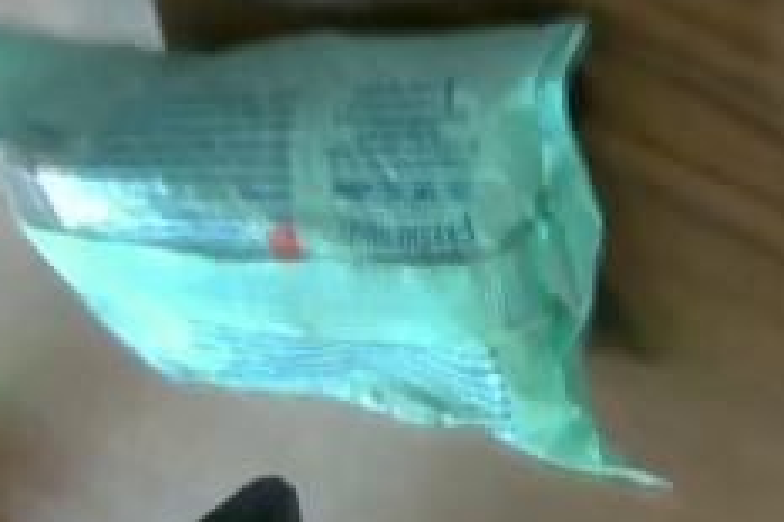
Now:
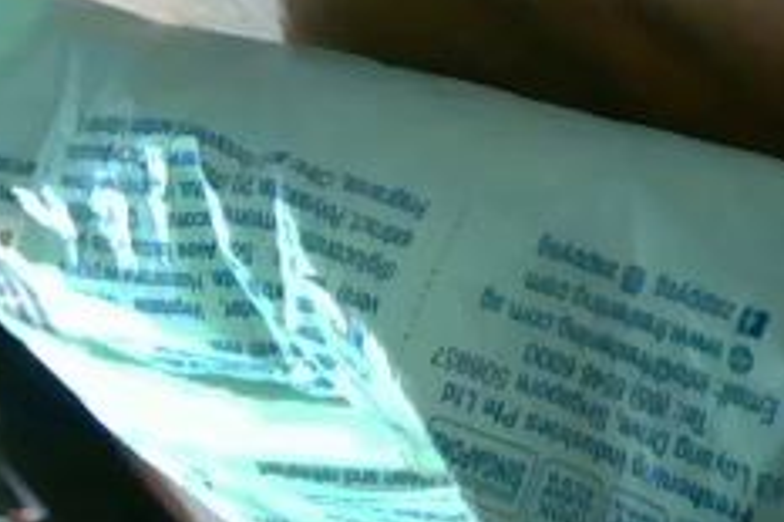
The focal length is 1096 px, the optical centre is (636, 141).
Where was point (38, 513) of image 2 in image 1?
out of view
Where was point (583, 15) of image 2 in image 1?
out of view
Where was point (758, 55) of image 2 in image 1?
out of view
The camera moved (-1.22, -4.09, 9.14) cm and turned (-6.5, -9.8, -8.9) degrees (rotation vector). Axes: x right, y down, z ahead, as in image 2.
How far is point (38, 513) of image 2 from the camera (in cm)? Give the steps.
Match in image 1: out of view, so can't triangulate
Depth ≈ 38.9 cm
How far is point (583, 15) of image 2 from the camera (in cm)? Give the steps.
Match in image 1: out of view, so can't triangulate
Depth ≈ 9.2 cm
